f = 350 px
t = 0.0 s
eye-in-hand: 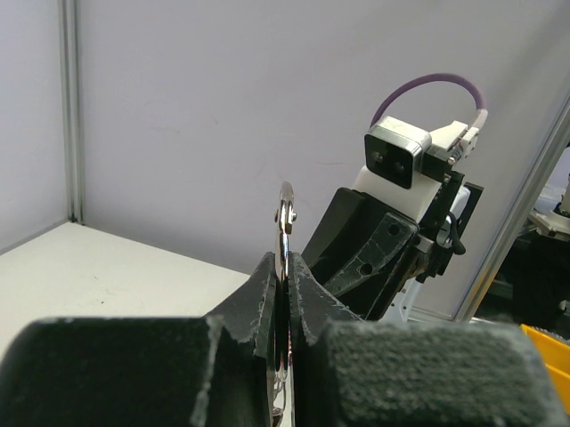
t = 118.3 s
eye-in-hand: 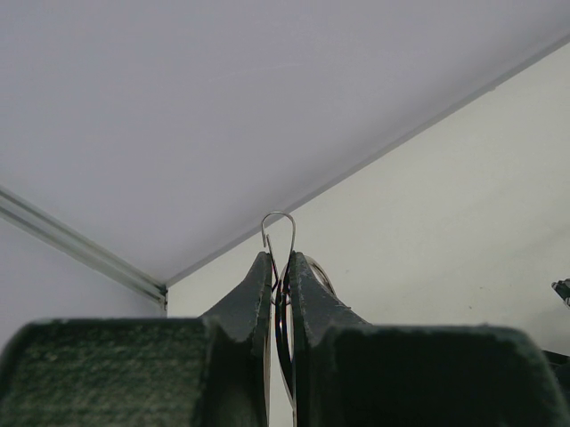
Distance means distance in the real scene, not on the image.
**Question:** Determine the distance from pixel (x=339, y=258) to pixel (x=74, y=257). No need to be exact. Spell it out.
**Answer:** forty-seven centimetres

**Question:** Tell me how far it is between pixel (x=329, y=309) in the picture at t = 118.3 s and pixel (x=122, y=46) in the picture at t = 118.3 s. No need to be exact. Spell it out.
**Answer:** forty-nine centimetres

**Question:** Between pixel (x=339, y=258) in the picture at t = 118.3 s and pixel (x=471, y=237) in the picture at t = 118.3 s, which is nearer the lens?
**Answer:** pixel (x=471, y=237) in the picture at t = 118.3 s

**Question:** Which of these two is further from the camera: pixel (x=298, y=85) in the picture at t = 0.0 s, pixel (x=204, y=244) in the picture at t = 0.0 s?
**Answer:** pixel (x=204, y=244) in the picture at t = 0.0 s

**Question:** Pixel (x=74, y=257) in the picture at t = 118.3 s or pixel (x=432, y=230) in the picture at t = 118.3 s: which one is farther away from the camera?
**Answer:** pixel (x=74, y=257) in the picture at t = 118.3 s

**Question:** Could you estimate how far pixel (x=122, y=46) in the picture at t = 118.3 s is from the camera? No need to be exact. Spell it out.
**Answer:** forty-five centimetres

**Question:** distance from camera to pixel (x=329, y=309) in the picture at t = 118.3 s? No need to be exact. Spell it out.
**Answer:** nine centimetres

